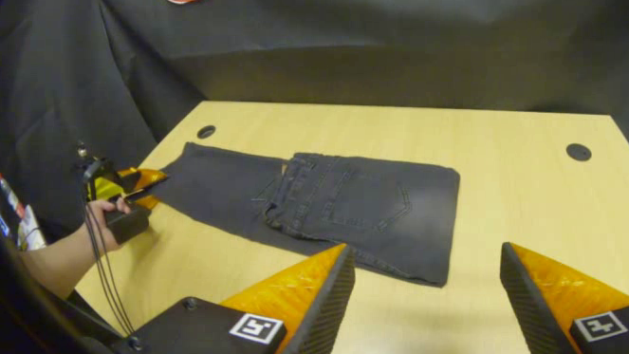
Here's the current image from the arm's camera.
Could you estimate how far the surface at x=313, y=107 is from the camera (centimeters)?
Approximately 30.5 centimeters.

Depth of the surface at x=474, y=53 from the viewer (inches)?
It's 7.4 inches away.

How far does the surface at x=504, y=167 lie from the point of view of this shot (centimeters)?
Roughly 18.2 centimeters from the viewpoint.

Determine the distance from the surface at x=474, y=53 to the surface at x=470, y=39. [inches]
Best guess: 0.6 inches.

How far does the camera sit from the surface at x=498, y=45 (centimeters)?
17.2 centimeters.

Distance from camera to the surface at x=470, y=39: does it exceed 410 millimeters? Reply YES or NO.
NO

